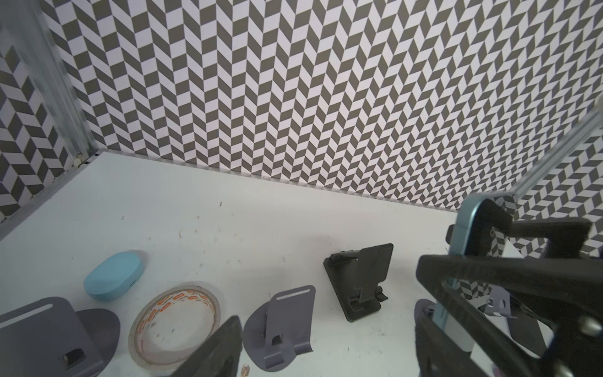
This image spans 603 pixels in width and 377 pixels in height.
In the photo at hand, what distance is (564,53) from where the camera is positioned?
1.555 feet

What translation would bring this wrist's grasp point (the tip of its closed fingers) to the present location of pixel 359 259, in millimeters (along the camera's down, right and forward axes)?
(24, 52, 218)

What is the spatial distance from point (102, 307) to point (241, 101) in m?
0.39

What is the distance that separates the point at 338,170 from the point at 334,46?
0.876ft

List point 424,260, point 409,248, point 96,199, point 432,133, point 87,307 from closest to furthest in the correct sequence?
point 424,260, point 87,307, point 96,199, point 409,248, point 432,133

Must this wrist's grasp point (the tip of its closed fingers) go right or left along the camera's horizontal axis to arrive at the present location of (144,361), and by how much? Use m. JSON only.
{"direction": "left", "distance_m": 0.198}

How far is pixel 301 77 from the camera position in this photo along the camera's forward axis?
435 millimetres

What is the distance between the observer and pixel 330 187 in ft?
2.04

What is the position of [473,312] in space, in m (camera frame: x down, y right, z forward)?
(0.050, 0.074, 0.106)

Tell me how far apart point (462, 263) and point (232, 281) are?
1.075 feet

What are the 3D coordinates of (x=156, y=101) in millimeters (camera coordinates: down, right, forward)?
(-198, -341, 427)

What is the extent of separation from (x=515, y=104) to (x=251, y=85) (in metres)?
0.64

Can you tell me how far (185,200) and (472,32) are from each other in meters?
0.65

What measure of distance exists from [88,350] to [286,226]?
0.984ft

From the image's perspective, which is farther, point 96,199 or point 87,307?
point 96,199

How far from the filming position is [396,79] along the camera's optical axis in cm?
46.4

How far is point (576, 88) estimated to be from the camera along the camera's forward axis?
52.8 cm

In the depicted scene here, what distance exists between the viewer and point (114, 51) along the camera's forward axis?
372mm

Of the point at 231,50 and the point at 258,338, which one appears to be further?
the point at 231,50

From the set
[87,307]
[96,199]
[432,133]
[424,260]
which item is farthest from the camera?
[432,133]

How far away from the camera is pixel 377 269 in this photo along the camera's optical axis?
34.0 centimetres

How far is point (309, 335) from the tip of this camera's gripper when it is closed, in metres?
0.21

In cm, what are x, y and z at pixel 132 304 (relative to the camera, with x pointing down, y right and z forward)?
(12.1, -25.4, 27.7)

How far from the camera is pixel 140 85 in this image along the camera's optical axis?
1.339ft

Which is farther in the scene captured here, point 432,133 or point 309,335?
point 432,133

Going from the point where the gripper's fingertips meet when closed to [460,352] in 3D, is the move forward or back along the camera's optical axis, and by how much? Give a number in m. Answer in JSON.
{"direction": "back", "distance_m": 0.023}

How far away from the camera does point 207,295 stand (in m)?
0.29
